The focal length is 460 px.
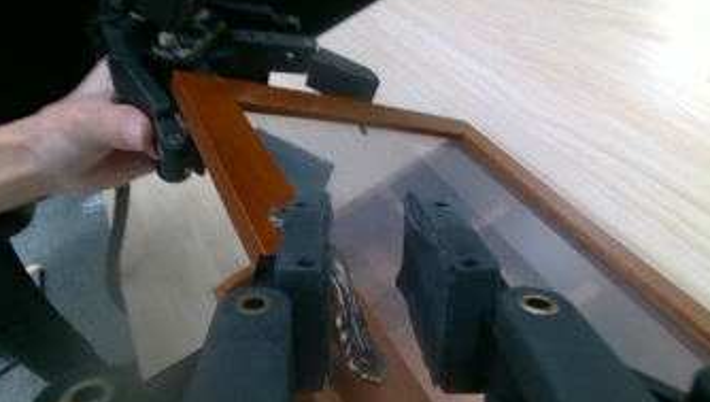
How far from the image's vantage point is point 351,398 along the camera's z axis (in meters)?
0.093

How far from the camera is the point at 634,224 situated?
0.303 m

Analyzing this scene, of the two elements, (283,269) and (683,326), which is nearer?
(283,269)

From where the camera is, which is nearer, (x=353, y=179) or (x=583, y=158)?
(x=353, y=179)

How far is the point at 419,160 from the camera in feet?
0.876

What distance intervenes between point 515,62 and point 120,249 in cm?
39.9

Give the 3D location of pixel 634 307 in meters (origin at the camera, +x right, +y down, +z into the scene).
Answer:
(0.134, 0.051, 0.230)

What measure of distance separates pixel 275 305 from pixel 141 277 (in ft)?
1.207

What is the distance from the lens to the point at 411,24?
0.508 m

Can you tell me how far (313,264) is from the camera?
0.259 feet

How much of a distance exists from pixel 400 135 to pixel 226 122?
0.121 m

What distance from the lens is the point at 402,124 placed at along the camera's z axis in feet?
0.954

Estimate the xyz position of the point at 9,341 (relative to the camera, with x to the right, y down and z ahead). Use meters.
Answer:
(-0.349, 0.142, 0.443)

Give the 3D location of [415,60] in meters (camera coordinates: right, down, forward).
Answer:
(0.060, -0.141, 0.467)

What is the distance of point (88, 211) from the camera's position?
163.7 cm

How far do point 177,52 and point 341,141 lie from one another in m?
0.092

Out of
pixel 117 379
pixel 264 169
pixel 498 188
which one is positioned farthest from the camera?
pixel 498 188

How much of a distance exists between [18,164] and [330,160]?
20.3cm

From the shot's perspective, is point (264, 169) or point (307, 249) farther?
point (264, 169)

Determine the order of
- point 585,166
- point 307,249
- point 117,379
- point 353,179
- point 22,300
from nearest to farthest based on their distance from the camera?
point 117,379 → point 307,249 → point 353,179 → point 585,166 → point 22,300

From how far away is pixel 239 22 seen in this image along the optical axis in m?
0.264

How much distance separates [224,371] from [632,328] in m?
0.218

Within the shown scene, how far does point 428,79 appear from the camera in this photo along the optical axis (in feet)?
1.459
